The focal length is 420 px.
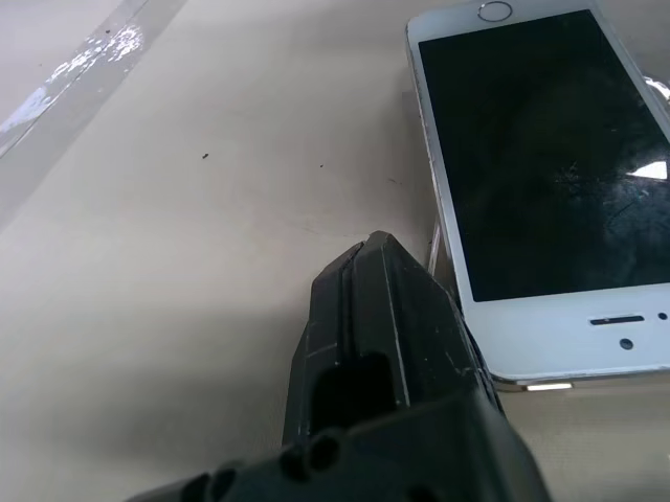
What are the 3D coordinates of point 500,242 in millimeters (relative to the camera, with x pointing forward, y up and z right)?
(96, 2, 39)

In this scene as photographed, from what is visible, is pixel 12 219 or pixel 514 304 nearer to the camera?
pixel 514 304

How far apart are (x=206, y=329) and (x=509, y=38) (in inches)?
4.94

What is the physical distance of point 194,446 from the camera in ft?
0.308

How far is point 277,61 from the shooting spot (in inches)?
6.53

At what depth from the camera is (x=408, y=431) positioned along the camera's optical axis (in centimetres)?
5.3

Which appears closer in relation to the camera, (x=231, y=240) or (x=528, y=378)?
(x=528, y=378)

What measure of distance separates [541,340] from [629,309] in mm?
20

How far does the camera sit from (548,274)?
9.0cm

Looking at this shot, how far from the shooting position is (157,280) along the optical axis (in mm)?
121

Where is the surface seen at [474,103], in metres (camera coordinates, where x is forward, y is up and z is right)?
(0.117, 0.043, 0.040)

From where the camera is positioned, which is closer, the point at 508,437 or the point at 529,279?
the point at 508,437

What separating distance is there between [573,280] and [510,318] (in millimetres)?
17

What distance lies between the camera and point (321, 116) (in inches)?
5.68

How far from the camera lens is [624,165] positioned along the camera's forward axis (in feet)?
0.327

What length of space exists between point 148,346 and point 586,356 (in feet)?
0.342

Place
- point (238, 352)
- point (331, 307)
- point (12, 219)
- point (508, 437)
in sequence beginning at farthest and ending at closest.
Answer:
point (12, 219)
point (238, 352)
point (331, 307)
point (508, 437)

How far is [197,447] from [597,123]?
127 mm

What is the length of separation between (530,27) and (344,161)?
0.236ft

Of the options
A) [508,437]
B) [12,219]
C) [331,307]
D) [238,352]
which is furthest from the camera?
[12,219]

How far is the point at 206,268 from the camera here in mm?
120

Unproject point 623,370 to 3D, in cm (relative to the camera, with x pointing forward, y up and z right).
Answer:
(8.0, -2.3, 5.6)

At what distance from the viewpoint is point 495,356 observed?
0.084 m
